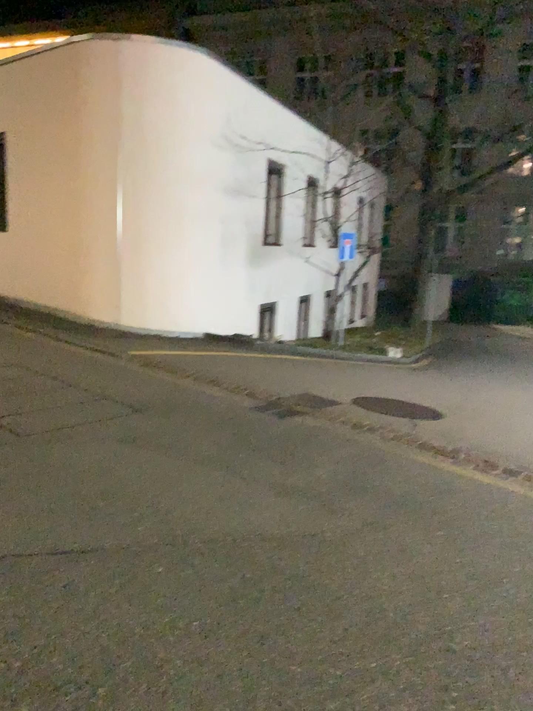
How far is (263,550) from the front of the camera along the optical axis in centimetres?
317

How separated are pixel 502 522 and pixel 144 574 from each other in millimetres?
2318

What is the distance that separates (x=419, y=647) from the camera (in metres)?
2.50

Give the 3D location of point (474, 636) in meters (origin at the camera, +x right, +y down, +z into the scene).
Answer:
(0.93, 1.27, 2.61)

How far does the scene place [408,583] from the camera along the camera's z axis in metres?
2.97

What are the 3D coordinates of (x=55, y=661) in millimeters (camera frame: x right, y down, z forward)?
(-786, 1172, 2209)

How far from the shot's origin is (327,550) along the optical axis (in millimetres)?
3227

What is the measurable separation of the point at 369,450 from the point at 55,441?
2.49 metres

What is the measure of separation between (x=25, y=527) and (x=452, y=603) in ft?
7.27

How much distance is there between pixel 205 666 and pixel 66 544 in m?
1.12

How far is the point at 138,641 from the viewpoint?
235 cm

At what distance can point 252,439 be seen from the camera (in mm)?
4930

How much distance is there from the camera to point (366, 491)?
407cm

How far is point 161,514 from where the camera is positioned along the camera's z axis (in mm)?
3457

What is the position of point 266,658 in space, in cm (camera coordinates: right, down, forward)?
(0, 122, 233)

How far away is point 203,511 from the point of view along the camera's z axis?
355 centimetres
